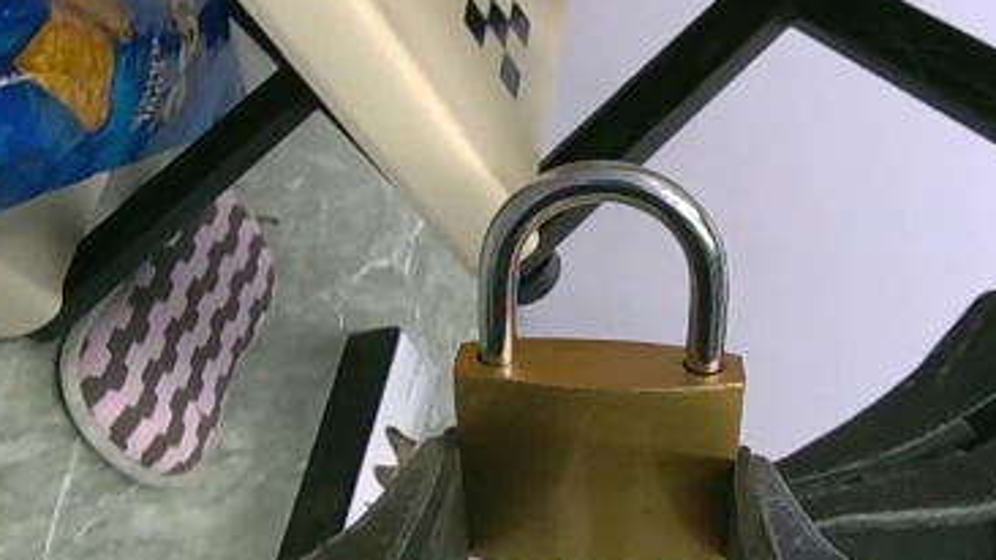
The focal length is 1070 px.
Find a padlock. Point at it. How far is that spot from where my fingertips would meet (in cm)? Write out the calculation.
Where the fingertips would meet: pixel (615, 473), depth ≈ 14.9 cm
Padlock: pixel (597, 441), depth ≈ 13.3 cm
Forward = object depth - fingertip depth = 13.3 - 14.9 = -1.6 cm
Right of the fingertips ≈ -0.2 cm
Down from the fingertips ≈ -0.6 cm
Total distance = √(forward² + right² + down²) = √((-1.6)² + (-0.2)² + (-0.6)²) = 1.7 cm
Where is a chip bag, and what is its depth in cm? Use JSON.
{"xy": [12, 33], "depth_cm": 29.1}
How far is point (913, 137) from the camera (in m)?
0.838
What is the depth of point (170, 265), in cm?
48.2
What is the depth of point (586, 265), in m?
0.915
